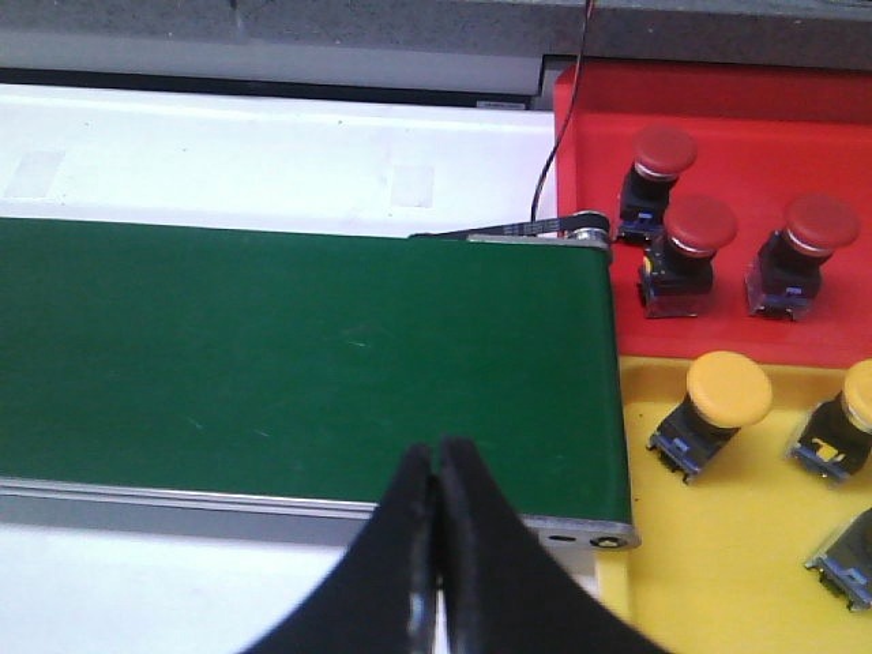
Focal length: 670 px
Operator: Let's figure out how wide the yellow button at (728, 387) is. Measure in meters. Answer in a sentence.
Robot: The yellow button at (728, 387) measures 0.037 m across.
Operator: Measure how far the yellow button at (728, 387) and the yellow tray at (715, 579) are from each other. Measure in meters. Answer in a sentence.
Robot: The yellow tray at (715, 579) lies at a distance from the yellow button at (728, 387) of about 0.101 m.
Operator: I'm about to grab the red button at (698, 221). How wide is it, in meters? Answer in a sentence.
Robot: Edge to edge, the red button at (698, 221) spans 0.037 m.
Operator: Given the yellow button at (728, 387) and the red tray at (782, 135), return the one closer to the camera. Answer in a sentence.
Robot: From the camera's viewpoint, the closer of the yellow button at (728, 387) and the red tray at (782, 135) is the yellow button.
